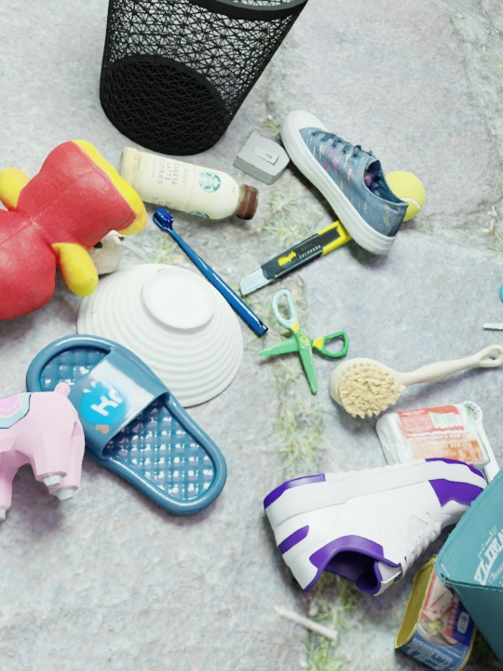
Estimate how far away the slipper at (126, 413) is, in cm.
79.2
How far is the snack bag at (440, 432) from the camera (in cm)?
94.0
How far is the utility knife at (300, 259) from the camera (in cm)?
102.4
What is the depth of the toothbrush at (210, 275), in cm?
95.9
